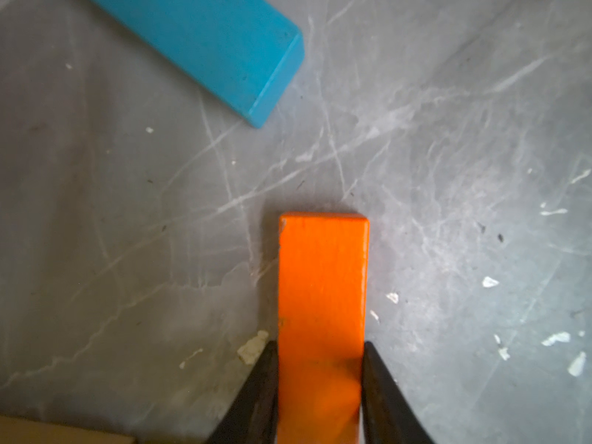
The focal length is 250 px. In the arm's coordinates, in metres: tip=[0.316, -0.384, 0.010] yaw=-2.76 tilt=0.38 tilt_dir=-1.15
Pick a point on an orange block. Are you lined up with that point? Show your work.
Orange block: at (322, 241)
Where the gripper would land: (315, 355)
Error right in the picture ≈ 0.003 m
Error up in the picture ≈ 0.044 m
Picture right, in the arm's axes = (cos(yaw), sin(yaw)) = (cos(-2.76), sin(-2.76)) = (-0.928, -0.372)
Picture up, in the arm's axes = (-sin(yaw), cos(yaw)) = (0.372, -0.928)
Move = error right × picture right + error up × picture up = 0.003 × (-0.928, -0.372) + 0.044 × (0.372, -0.928) = (0.014, -0.042) m
New position = tip + move = (0.316, -0.384) + (0.014, -0.042) = (0.330, -0.426) m
Length of the move = √(0.014² + (-0.042)²) = 0.044 m
Lined up (within 0.02 m)? 0.044 ≥ 0.02, so no
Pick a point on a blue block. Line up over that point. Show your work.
Blue block: at (230, 42)
Where the gripper would land: (315, 355)
Error right in the picture ≈ -0.024 m
Error up in the picture ≈ 0.100 m
Picture right, in the arm's axes = (cos(yaw), sin(yaw)) = (cos(-2.76), sin(-2.76)) = (-0.928, -0.372)
Picture up, in the arm's axes = (-sin(yaw), cos(yaw)) = (0.372, -0.928)
Move = error right × picture right + error up × picture up = -0.024 × (-0.928, -0.372) + 0.100 × (0.372, -0.928) = (0.059, -0.084) m
New position = tip + move = (0.316, -0.384) + (0.059, -0.084) = (0.375, -0.468) m
Length of the move = √(0.059² + (-0.084)²) = 0.103 m
Lined up before the move (within 0.02 m)? 0.103 ≥ 0.02, so no
